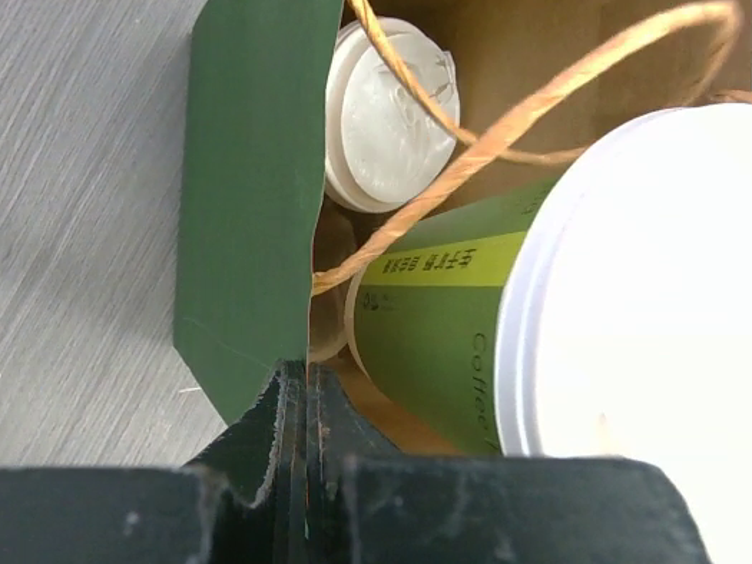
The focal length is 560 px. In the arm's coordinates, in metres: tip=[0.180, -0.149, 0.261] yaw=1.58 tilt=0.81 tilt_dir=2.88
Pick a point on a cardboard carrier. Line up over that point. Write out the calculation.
Cardboard carrier: pixel (259, 17)
Where the gripper would land: (209, 294)
Error right in the picture ≈ -0.001 m
Error up in the picture ≈ 0.109 m
Picture right, in the arm's axes = (cos(yaw), sin(yaw)) = (cos(1.58), sin(1.58)) = (-0.009, 1.000)
Picture up, in the arm's axes = (-sin(yaw), cos(yaw)) = (-1.000, -0.009)
Move = error right × picture right + error up × picture up = -0.001 × (-0.009, 1.000) + 0.109 × (-1.000, -0.009) = (-0.109, -0.002) m
Goal = tip + move = (0.180, -0.149) + (-0.109, -0.002) = (0.071, -0.151) m
Distance to move = √((-0.109)² + (-0.002)²) = 0.109 m
Lined up before the move (within 0.02 m)? 0.109 ≥ 0.02, so no
